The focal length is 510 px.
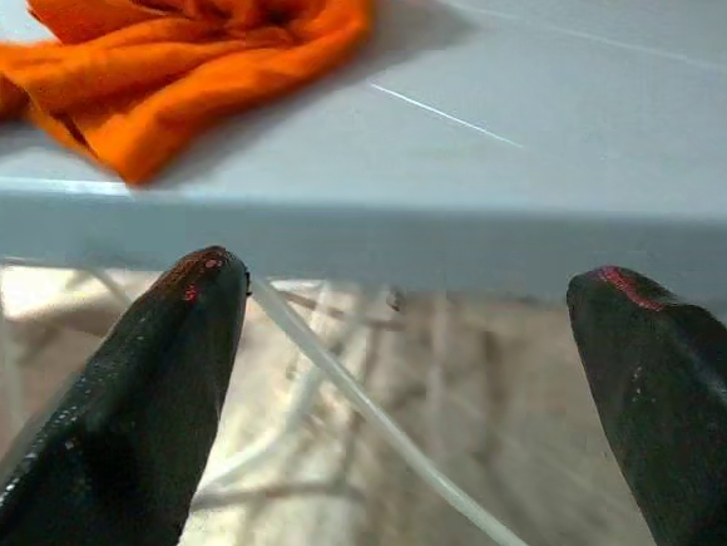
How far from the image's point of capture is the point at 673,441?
68 mm

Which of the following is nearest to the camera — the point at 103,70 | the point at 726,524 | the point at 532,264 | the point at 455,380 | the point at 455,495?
the point at 726,524

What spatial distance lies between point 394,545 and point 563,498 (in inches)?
10.85

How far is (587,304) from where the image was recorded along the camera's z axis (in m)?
0.094

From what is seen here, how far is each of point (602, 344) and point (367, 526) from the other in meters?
0.802

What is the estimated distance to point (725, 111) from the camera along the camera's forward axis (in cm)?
18.2

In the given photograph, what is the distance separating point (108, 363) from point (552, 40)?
240mm

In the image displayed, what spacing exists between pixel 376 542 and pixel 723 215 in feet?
2.526

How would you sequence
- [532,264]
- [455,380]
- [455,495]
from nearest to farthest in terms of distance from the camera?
[532,264]
[455,495]
[455,380]

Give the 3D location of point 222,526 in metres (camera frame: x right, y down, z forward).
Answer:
(-0.223, 0.401, 0.809)

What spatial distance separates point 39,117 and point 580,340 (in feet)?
0.688

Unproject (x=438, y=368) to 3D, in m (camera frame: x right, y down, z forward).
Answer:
(0.142, 0.182, 0.971)

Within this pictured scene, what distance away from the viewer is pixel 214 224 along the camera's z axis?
0.554ft

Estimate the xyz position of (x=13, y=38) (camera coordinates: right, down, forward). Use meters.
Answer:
(-0.184, -0.123, 0.267)

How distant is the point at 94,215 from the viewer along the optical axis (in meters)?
0.176

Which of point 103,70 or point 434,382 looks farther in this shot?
point 434,382

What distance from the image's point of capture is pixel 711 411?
6.1cm

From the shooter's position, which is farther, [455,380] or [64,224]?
[455,380]

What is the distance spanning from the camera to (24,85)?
0.628 ft

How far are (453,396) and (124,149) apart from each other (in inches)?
32.94

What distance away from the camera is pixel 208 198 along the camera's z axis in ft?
0.537

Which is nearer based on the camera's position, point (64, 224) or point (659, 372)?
point (659, 372)

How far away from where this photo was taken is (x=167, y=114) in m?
0.177
